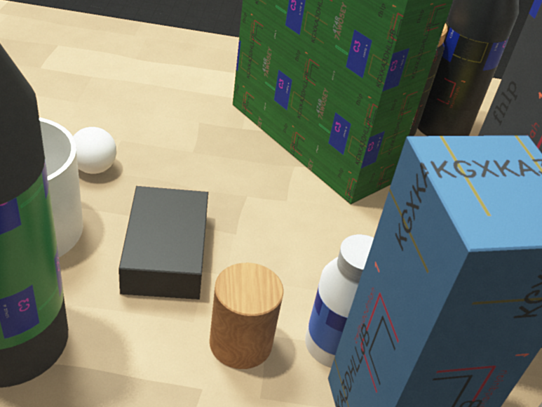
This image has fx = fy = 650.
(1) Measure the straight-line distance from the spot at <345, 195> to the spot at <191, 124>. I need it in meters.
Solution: 0.172
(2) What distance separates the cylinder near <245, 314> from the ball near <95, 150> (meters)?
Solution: 0.223
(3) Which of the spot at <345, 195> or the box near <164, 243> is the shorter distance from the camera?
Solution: box near <164, 243>
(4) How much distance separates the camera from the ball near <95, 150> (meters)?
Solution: 0.540
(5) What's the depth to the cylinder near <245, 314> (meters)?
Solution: 0.399
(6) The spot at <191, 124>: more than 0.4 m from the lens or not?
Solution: Yes
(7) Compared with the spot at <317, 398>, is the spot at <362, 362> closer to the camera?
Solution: Yes
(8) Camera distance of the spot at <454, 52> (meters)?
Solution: 0.613
